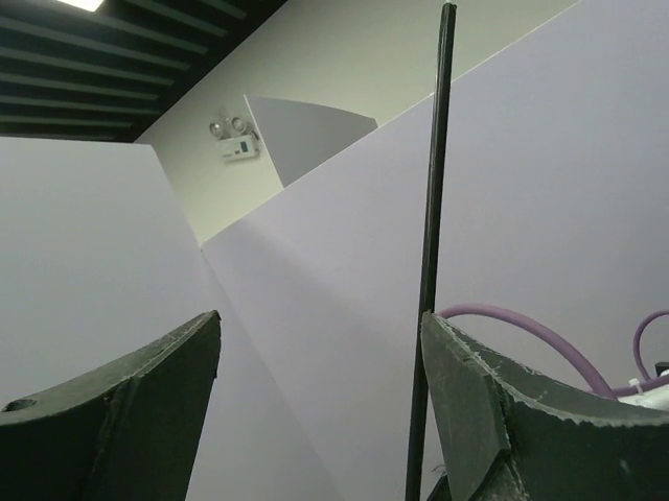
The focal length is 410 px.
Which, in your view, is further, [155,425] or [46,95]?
[46,95]

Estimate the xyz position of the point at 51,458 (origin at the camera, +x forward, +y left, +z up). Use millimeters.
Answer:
(61, 44, -31)

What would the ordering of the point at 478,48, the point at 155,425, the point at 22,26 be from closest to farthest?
the point at 155,425 < the point at 22,26 < the point at 478,48

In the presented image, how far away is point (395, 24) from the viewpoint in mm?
1961

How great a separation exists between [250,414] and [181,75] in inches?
83.17

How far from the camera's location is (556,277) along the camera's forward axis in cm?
72.6

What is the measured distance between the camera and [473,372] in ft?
0.298

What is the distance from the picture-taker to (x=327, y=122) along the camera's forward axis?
1392 millimetres

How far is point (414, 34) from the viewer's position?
193.8cm

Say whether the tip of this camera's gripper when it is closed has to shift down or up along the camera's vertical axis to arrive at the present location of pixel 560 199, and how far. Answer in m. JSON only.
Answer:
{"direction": "up", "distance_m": 0.118}

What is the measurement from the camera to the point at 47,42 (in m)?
1.617

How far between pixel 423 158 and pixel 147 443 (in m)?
0.746

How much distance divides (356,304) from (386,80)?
151.4 centimetres

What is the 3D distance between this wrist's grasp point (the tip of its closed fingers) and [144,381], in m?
0.069

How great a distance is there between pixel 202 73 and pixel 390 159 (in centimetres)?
209.1

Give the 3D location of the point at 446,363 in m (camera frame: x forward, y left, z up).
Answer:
(0.113, -0.029, -0.030)

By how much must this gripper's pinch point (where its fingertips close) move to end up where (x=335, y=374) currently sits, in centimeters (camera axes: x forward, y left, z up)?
(81.2, 0.6, -25.9)

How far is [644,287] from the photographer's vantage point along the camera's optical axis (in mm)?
680

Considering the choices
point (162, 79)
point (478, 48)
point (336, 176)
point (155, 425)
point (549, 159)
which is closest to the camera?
point (155, 425)

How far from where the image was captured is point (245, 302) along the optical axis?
3.287 ft

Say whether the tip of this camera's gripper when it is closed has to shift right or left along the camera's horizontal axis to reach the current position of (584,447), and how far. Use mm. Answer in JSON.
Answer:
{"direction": "right", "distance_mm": 39}

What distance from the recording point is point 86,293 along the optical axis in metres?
0.704

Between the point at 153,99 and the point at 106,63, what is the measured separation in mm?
495

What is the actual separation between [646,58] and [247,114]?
210.6cm

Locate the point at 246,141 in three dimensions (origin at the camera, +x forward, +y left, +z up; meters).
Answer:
(2.436, 0.569, 0.675)

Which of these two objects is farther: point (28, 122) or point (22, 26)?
point (28, 122)

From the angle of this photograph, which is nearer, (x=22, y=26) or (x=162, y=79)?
(x=22, y=26)
